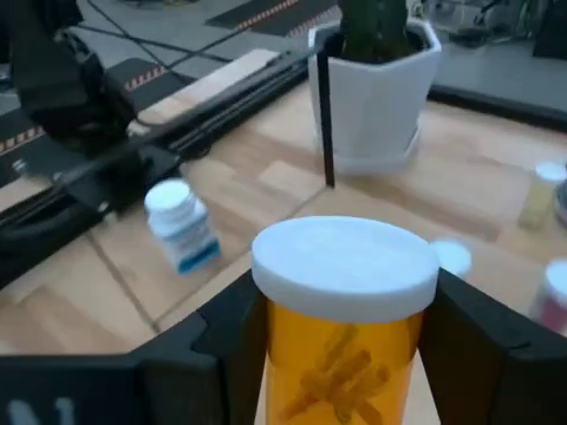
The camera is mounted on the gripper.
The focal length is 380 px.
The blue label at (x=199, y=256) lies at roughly 37.8 cm from the camera.
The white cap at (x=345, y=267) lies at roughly 8.8 cm from the camera.
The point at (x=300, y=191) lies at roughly 45.3 cm from the camera.
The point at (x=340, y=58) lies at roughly 41.3 cm from the camera.
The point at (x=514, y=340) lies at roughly 6.2 cm from the camera.
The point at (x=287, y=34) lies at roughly 290.6 cm from the camera.
